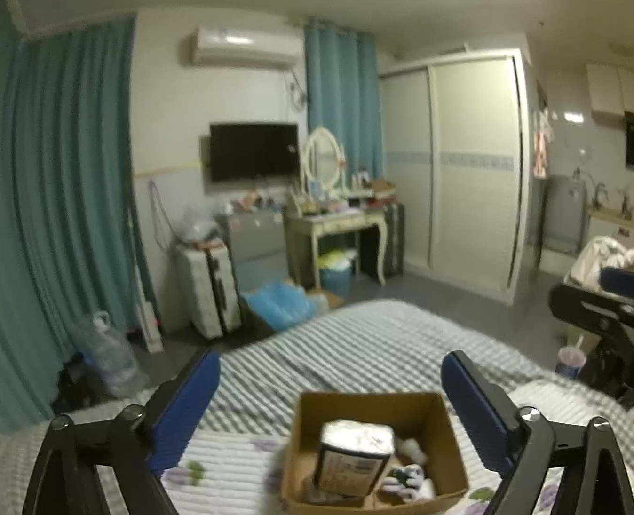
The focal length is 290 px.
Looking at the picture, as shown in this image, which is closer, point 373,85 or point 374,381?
point 374,381

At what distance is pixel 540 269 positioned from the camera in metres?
2.539

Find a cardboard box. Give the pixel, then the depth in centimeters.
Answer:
(448, 431), 31.3 centimeters

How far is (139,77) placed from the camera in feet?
4.687

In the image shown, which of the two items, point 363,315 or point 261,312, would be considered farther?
point 261,312

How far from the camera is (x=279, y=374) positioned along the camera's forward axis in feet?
1.819

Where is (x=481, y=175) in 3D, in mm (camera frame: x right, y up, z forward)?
(1286, 663, 1966)

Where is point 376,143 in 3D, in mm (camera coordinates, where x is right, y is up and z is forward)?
(569, 1123, 2662)

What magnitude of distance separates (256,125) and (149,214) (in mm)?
989

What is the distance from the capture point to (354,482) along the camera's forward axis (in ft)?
0.905

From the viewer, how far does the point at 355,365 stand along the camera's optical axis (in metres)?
0.578

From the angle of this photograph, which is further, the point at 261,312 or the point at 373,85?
the point at 373,85

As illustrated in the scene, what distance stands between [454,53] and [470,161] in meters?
1.053

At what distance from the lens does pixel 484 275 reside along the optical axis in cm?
214.0

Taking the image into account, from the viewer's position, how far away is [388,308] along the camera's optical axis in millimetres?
798

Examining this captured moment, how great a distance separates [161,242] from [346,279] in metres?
1.406

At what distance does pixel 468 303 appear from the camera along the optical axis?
6.738 ft

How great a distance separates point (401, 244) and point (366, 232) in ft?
1.175

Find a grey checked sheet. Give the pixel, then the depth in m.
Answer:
[368, 347], 0.629 m
